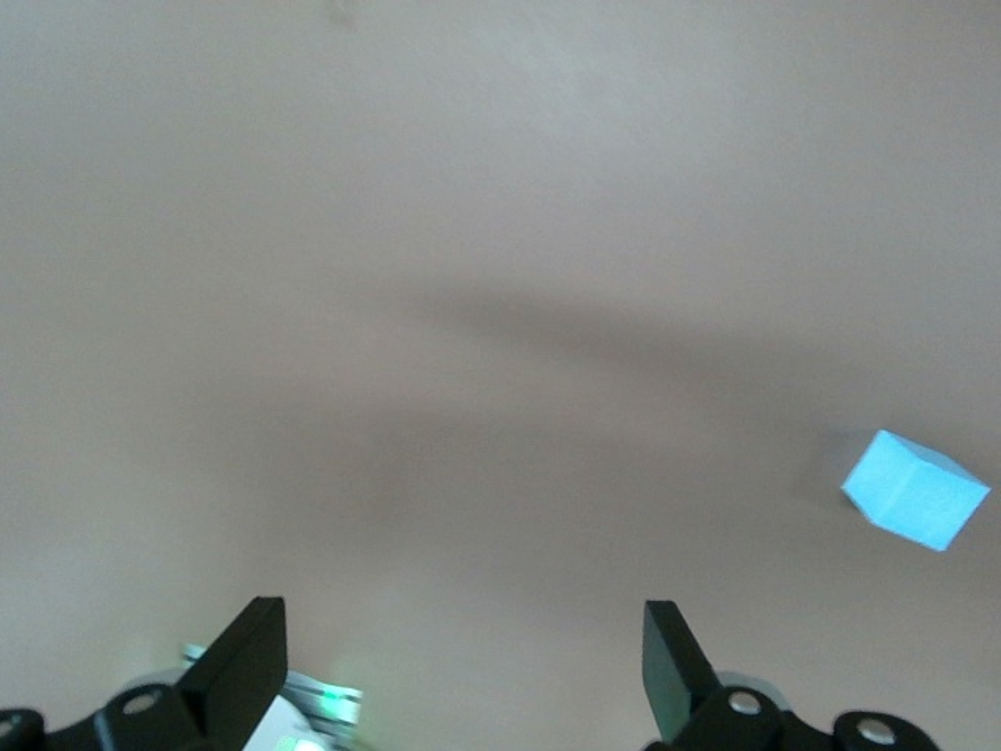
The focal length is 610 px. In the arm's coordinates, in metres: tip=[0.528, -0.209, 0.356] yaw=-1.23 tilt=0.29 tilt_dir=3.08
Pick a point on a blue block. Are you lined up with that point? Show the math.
Blue block: pixel (909, 488)
Spot straight below the gripper: (540, 307)
Gap right in the image: about 0.275 m
Gap up in the image: about -0.117 m
Image right, in the arm's axes = (cos(yaw), sin(yaw)) = (cos(-1.23), sin(-1.23)) = (0.334, -0.942)
Image up, in the arm's axes = (-sin(yaw), cos(yaw)) = (0.942, 0.334)
Move = gap right * image right + gap up * image up = 0.275 * (0.334, -0.942) + (-0.117) * (0.942, 0.334) = (-0.018, -0.298) m
Target = tip + move = (0.528, -0.209) + (-0.018, -0.298) = (0.510, -0.507) m
Distance to move = sqrt((-0.018)^2 + (-0.298)^2) = 0.299 m
Lined up (within 0.02 m)? 0.299 >= 0.02, so no
